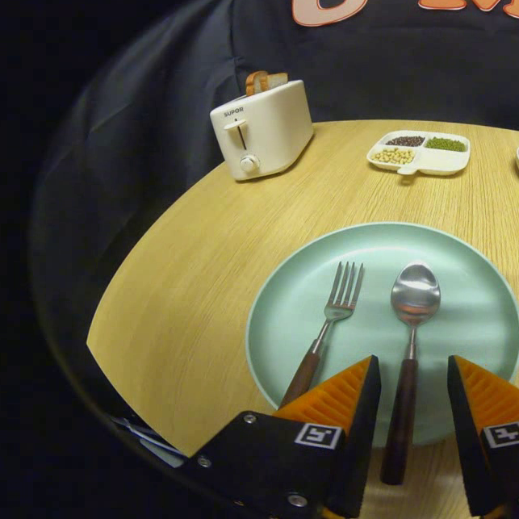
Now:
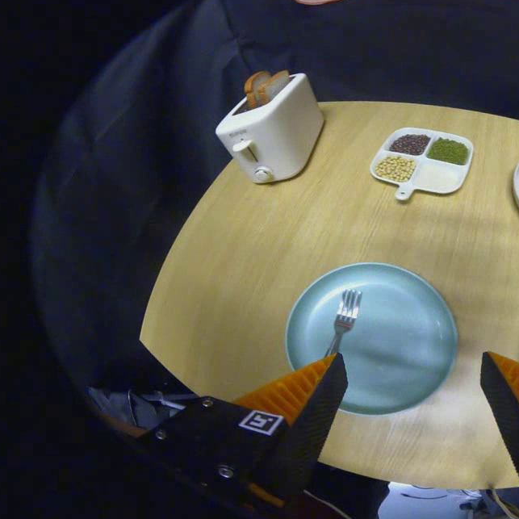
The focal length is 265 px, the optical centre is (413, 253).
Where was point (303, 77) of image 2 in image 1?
[300, 82]
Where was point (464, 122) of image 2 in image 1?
[455, 129]
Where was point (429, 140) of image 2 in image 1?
[424, 138]
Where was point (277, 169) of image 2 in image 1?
[264, 161]
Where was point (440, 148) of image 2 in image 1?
[437, 143]
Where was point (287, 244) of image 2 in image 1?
[268, 228]
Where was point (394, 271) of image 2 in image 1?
[412, 231]
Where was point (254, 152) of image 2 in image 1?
[244, 138]
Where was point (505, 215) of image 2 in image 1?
[517, 190]
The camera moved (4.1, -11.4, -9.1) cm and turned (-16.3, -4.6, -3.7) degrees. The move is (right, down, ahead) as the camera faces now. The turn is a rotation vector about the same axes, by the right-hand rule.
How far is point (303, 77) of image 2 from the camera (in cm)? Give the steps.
In image 1: (300, 82)
Lens distortion: too large to triangulate
Estimated depth: about 35.3 cm
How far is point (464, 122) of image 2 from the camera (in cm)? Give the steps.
In image 1: (455, 129)
Lens distortion: too large to triangulate
Estimated depth: about 49.3 cm
